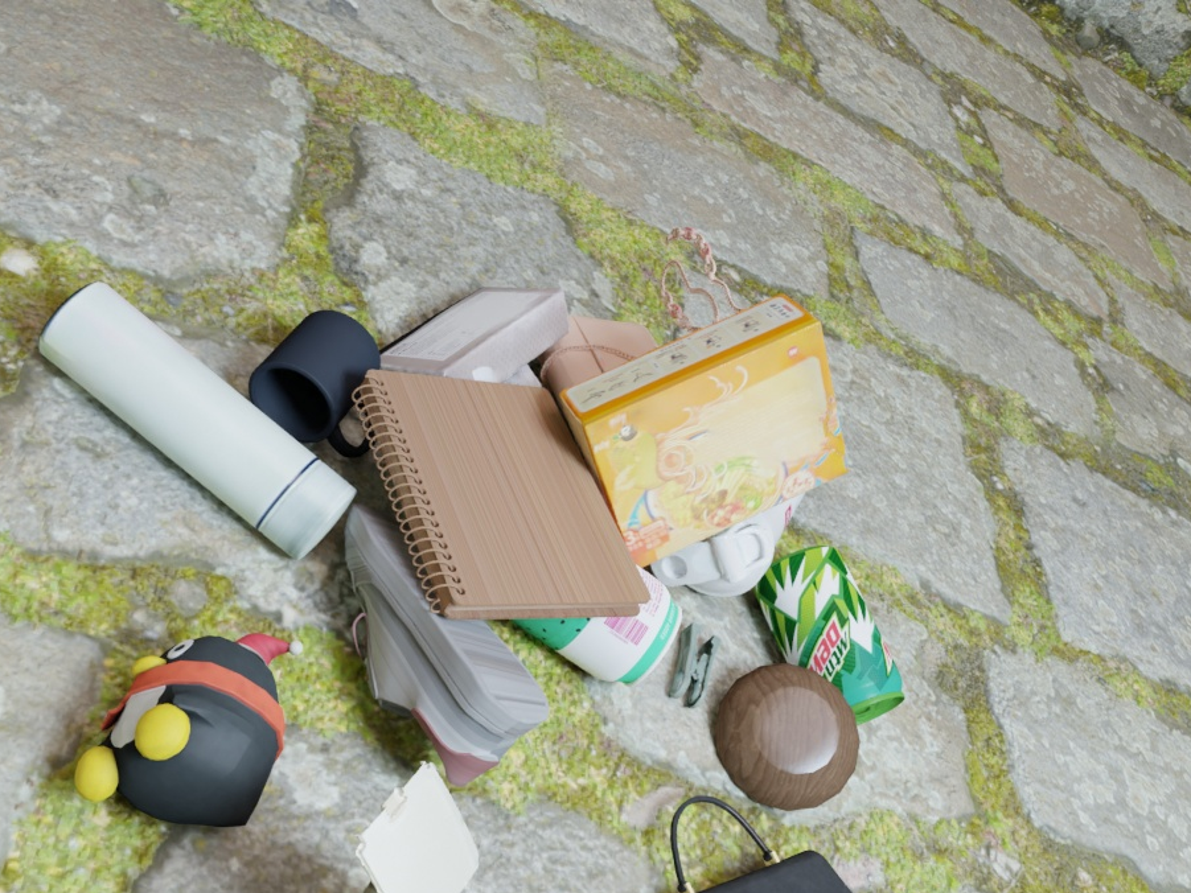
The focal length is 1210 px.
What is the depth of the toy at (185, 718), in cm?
70.5
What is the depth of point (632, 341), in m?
0.99
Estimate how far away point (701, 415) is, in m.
0.91
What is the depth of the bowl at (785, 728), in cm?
95.4
